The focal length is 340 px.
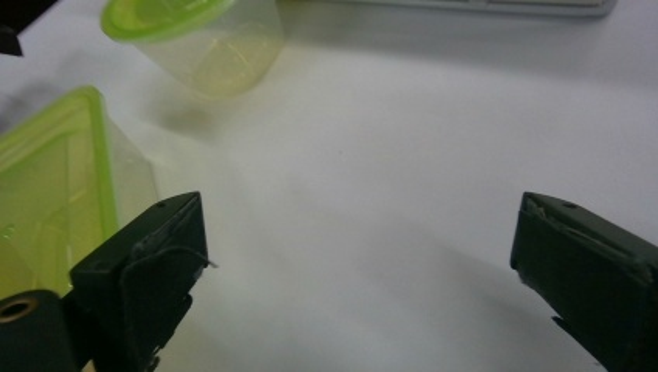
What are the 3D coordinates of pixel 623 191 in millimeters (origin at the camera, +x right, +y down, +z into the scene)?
(106, 2, 120)

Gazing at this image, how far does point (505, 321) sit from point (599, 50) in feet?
0.428

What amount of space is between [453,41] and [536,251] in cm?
14.0

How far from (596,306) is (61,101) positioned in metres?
0.241

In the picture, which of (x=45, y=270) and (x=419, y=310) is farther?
(x=45, y=270)

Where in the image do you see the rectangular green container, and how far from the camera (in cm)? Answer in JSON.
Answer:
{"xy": [45, 192], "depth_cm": 19.9}

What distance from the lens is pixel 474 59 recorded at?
17.2cm

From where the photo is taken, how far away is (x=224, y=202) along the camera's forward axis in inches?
6.99

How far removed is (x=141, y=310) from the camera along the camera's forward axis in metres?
0.064

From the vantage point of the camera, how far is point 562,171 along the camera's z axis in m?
0.131

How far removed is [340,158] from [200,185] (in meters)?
0.081

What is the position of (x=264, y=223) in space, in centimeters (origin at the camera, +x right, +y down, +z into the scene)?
(-3.1, 1.9, 16.3)

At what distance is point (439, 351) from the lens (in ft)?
0.375

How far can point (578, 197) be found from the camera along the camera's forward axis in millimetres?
124

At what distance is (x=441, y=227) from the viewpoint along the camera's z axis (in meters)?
0.135

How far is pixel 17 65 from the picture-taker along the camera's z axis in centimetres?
36.1

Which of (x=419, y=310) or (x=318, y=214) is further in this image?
(x=318, y=214)

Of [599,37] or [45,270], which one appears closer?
[599,37]
